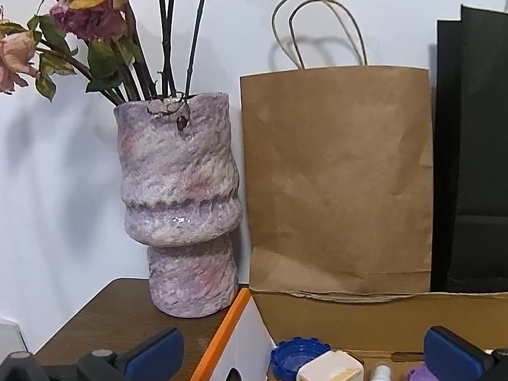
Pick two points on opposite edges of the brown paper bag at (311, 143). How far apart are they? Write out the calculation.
Physical size ≈ 20.4 cm
Edge pixels: (244, 145), (431, 142)
Size in pixels = √((431 − 244)² + (145 − 142)²) = 187 px
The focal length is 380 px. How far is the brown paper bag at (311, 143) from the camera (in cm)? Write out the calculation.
Depth = focal length × physical size / size in pixels = 380 × 20.4 / 187 = 41.5 cm
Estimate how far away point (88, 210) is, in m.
0.506
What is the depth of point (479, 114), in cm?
30.4
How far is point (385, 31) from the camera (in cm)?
38.3
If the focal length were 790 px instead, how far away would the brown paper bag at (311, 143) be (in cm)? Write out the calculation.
Depth = focal length × physical size / size in pixels = 790 × 20.4 / 187 = 86.2 cm
